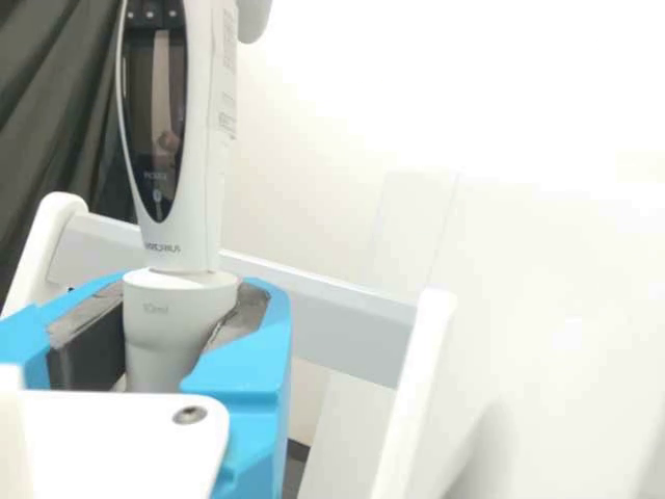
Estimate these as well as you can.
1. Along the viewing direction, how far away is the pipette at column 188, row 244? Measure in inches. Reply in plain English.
The pipette at column 188, row 244 has a depth from the camera of 4 inches.
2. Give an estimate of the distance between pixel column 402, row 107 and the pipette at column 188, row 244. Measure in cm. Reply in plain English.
distance from pixel column 402, row 107 to the pipette at column 188, row 244 is roughly 94 centimeters
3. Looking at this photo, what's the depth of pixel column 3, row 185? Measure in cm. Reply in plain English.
Along the camera's viewing axis, pixel column 3, row 185 is 96 centimeters out.
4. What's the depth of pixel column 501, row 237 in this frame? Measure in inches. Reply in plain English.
Pixel column 501, row 237 lies at roughly 13 inches from the camera.
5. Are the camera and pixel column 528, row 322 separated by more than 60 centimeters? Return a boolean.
false
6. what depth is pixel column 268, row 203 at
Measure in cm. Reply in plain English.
Relative to the camera, pixel column 268, row 203 sits at a depth of 109 centimeters.
